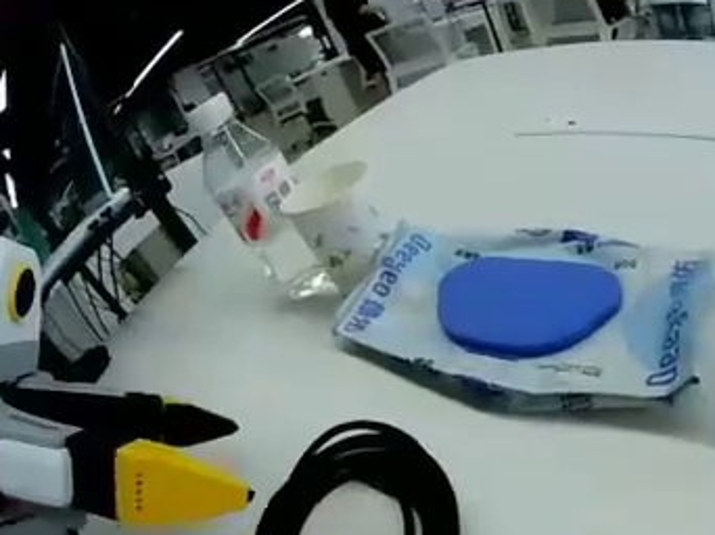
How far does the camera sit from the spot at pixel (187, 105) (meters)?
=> 5.397 m.
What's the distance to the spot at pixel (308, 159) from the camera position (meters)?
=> 0.767 m.
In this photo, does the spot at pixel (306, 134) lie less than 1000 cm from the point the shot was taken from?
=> Yes.
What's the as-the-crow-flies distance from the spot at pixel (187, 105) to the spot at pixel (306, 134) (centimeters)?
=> 198.0 cm.
